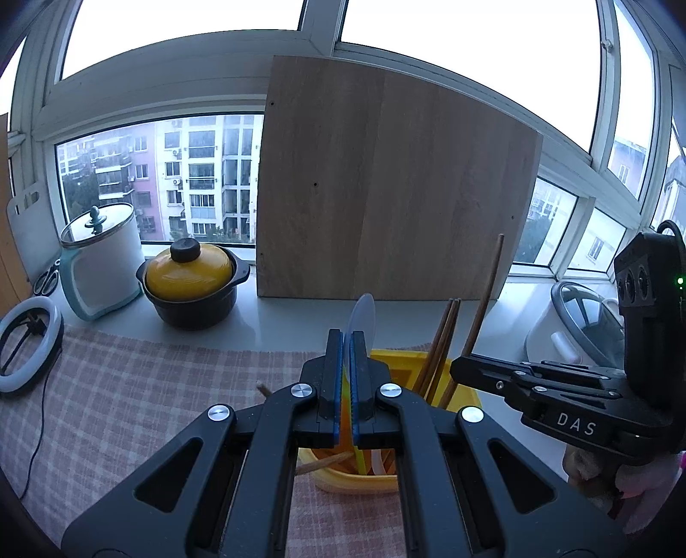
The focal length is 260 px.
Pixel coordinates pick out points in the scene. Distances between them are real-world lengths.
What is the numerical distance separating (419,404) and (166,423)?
0.30 metres

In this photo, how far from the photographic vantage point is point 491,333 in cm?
44.9

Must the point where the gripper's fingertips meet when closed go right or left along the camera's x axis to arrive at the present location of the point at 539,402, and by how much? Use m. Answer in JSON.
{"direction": "right", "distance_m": 0.091}

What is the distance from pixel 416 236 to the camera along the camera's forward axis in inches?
17.22

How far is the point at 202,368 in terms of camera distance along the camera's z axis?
29.5cm

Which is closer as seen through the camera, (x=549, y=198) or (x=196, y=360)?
(x=196, y=360)

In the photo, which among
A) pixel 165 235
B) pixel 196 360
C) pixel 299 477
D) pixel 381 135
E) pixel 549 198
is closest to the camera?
pixel 299 477

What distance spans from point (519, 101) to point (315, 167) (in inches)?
19.95

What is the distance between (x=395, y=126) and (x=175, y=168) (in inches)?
16.10

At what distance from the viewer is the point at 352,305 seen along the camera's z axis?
456mm

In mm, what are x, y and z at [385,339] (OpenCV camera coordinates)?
(65, 103, 398)

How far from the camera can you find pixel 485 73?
0.37 m

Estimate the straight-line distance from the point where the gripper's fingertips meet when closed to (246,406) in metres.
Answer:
0.21

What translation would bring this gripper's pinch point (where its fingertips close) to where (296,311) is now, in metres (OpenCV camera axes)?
(-0.076, 0.027, 0.290)

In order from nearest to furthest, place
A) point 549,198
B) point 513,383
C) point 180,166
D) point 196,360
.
point 513,383, point 196,360, point 180,166, point 549,198

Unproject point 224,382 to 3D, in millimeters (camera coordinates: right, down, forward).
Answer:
(-150, 136, 285)

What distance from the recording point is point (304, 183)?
359 mm

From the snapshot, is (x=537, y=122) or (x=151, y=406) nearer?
(x=151, y=406)

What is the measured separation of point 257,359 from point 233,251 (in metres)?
0.28

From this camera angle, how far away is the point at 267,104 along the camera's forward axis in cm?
29.3

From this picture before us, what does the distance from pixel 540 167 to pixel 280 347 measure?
66.0cm

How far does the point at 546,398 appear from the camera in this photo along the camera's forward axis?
82 mm

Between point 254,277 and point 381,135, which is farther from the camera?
point 254,277

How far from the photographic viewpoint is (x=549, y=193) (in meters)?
0.55

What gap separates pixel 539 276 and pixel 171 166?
3.329 feet

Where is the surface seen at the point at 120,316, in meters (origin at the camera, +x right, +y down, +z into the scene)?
(-0.376, 0.072, 0.321)

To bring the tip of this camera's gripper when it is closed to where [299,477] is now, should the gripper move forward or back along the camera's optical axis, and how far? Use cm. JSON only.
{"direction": "forward", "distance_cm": 7.6}
